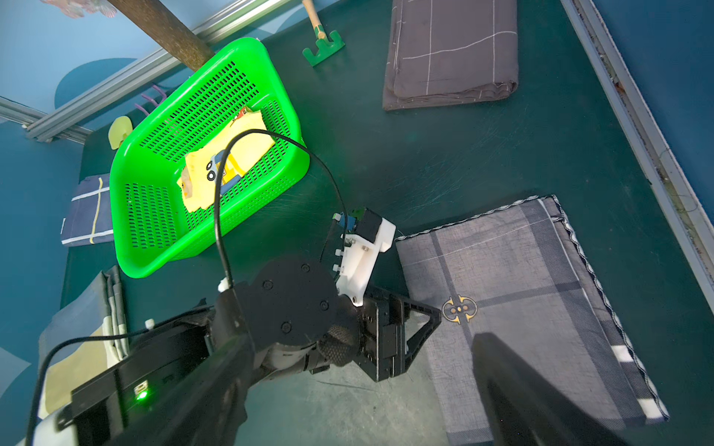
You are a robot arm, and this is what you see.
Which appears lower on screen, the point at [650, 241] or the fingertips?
The fingertips

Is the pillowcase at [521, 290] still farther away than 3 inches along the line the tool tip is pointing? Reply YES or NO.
YES

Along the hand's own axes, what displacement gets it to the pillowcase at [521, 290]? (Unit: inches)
Right: 7.7 inches, then down: 4.7 inches, then forward: 6.6 inches

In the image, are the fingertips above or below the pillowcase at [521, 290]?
Below

